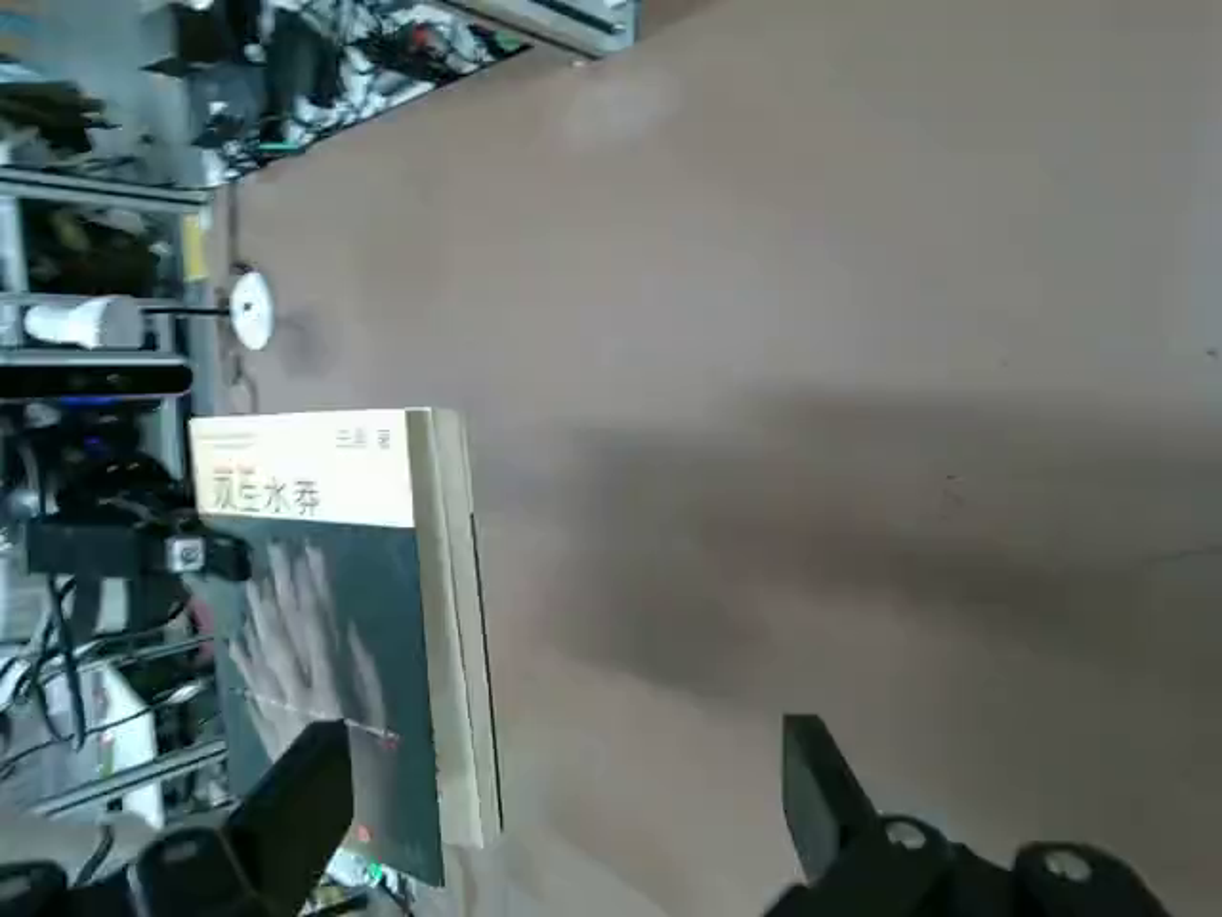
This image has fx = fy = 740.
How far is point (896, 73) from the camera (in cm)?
49.5
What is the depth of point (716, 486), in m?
0.638
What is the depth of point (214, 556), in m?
0.403
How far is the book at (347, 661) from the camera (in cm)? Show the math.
True span ≈ 22.9 cm
Endpoints: (324, 414), (367, 858)
Span in the image = √((367 − 324)² + (858 − 414)²) = 446 px
Distance from the camera = focal length × true span ÷ span in the image = 740 × 22.9 ÷ 446 = 38.0 cm
